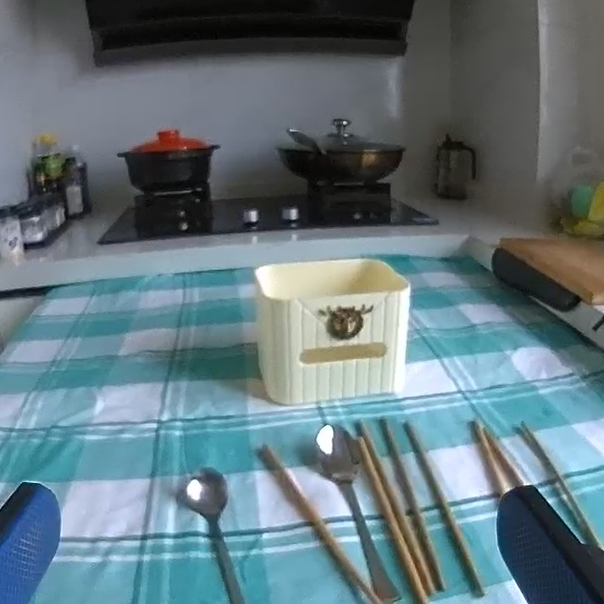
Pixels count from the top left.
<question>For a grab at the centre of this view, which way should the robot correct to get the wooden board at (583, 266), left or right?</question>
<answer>right</answer>
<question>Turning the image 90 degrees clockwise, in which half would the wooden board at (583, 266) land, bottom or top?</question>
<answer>bottom</answer>
